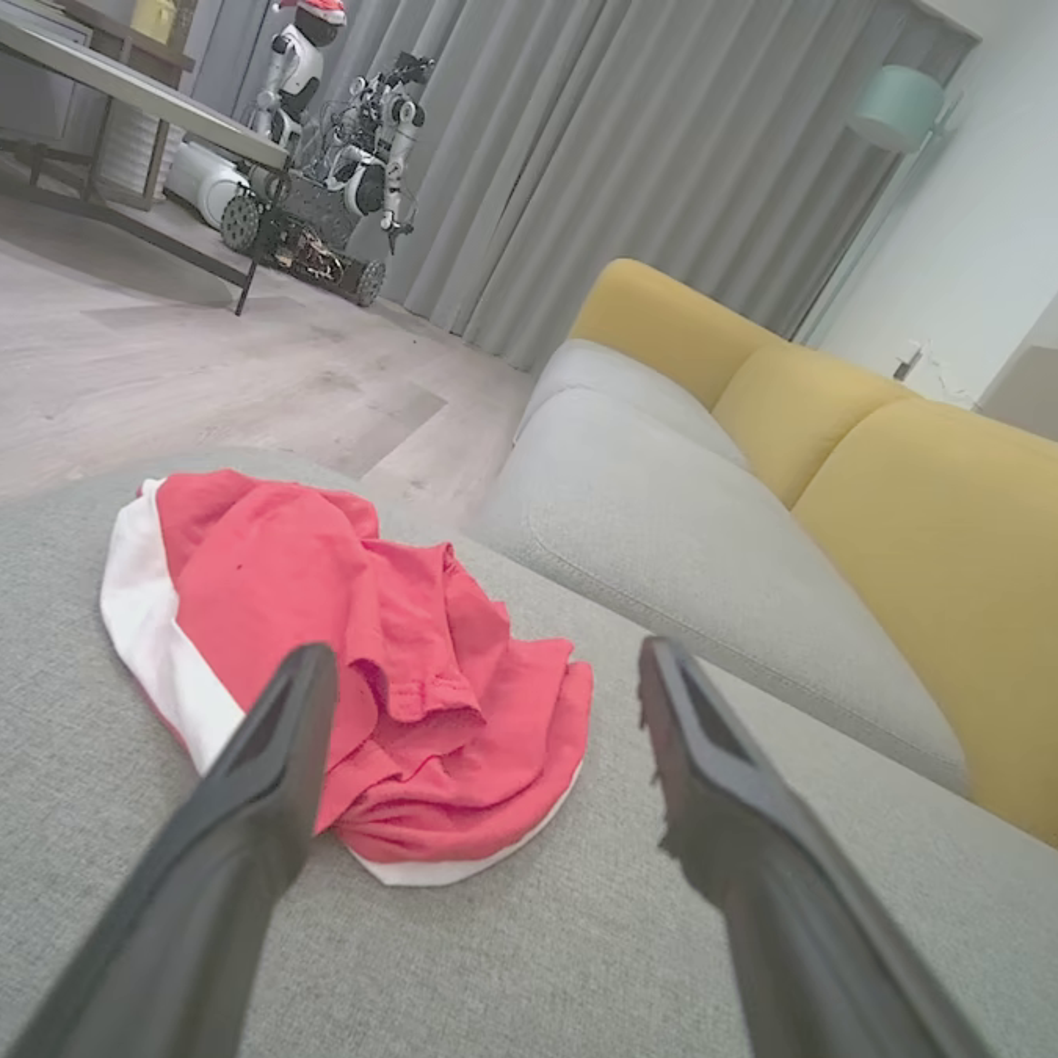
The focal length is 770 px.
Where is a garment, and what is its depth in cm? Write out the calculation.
Position in the image: (254, 569)
Edges: (113, 531), (562, 800)
Size in pixels = √((562 − 113)² + (800 − 531)²) = 523 px
True size ≈ 22.1 cm
Depth = focal length × true size / size in pixels = 770 × 22.1 / 523 = 32.5 cm
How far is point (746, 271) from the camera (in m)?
3.57
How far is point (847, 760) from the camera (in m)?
0.50
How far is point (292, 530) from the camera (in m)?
0.33
